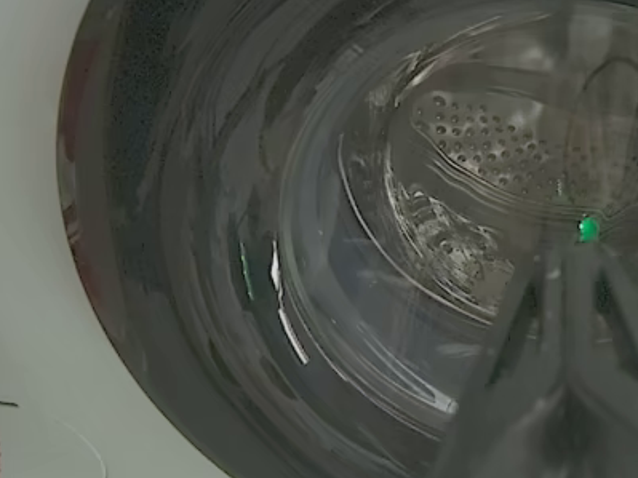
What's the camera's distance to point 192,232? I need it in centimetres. 46.3 centimetres.
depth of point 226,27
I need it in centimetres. 38.4 centimetres.
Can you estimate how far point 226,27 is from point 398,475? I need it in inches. 11.8 inches.
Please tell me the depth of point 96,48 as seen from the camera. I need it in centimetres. 40.6 centimetres.
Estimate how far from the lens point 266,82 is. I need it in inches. 15.9 inches.
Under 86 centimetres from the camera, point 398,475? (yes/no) Yes.
